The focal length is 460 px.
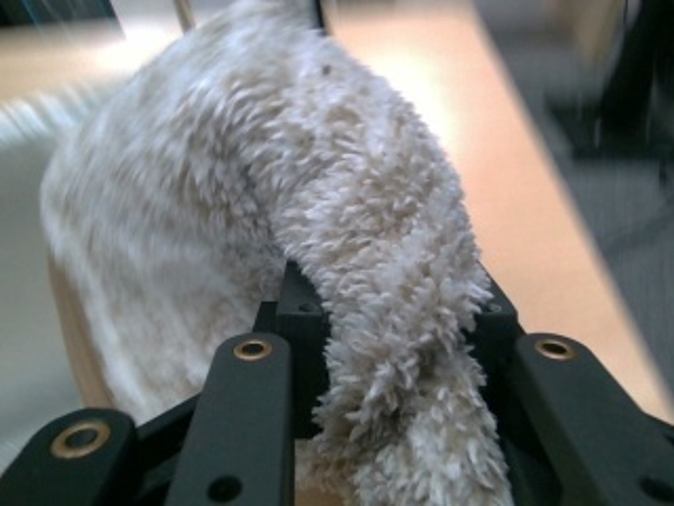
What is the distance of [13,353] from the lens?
20.0 cm

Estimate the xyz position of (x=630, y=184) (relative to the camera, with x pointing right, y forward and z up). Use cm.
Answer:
(80.1, 123.5, 18.7)

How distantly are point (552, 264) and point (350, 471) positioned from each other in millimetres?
164

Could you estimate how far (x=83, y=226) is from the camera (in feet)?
0.42

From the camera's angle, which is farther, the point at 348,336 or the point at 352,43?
the point at 352,43

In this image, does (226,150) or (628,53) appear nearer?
(226,150)

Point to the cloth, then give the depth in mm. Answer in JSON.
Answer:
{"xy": [295, 230], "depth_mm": 85}

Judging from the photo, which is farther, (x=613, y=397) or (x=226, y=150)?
(x=226, y=150)

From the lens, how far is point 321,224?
8.3 cm

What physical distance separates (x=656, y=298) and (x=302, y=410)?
1.19 metres

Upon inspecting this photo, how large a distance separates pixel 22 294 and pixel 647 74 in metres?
1.51

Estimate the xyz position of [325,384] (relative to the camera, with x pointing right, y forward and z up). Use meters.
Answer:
(-0.002, 0.078, -0.022)

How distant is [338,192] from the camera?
84mm

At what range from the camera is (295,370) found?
78 mm

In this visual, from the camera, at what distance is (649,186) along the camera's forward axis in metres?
1.22

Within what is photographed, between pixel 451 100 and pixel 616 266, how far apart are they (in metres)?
0.98

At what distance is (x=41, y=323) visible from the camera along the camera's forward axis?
20.9 cm

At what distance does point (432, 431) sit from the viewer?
0.07 m
